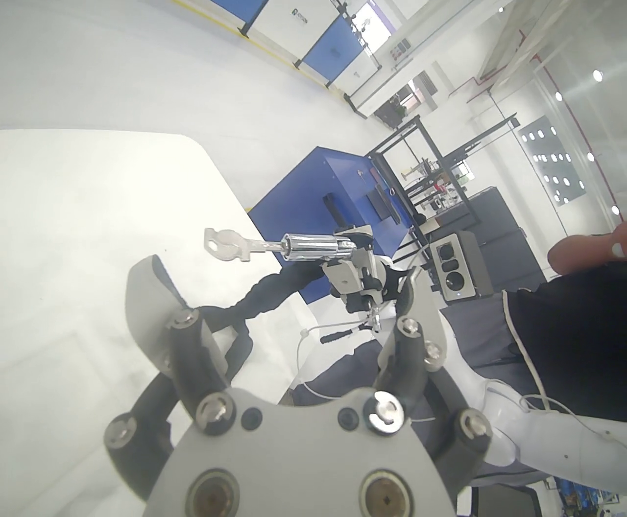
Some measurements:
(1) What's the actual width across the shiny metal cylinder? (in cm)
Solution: 1.6 cm
